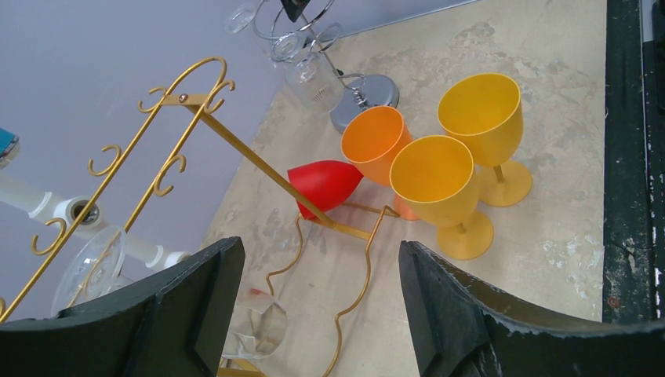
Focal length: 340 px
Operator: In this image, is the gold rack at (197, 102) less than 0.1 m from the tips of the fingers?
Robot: No
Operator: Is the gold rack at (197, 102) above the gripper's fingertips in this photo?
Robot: Yes
